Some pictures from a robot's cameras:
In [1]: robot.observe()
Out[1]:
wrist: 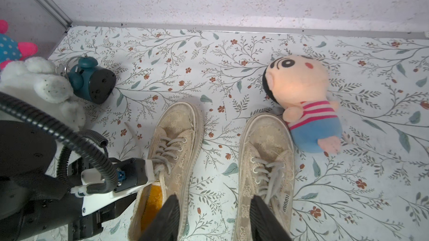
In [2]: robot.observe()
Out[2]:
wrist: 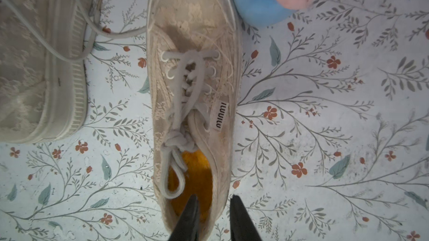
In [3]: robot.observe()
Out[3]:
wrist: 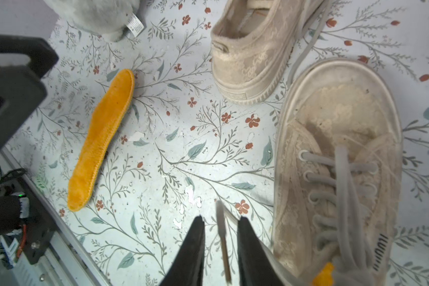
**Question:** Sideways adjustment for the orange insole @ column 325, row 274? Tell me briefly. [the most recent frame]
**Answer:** 2.5 inches to the right, more or less.

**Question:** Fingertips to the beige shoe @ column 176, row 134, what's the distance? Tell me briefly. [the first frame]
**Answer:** 8.5 inches in a straight line.

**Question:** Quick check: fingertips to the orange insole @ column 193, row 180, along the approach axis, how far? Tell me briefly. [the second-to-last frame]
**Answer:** 1.5 inches in the pointing direction.

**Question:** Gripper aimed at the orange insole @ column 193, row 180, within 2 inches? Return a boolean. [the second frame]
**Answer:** True

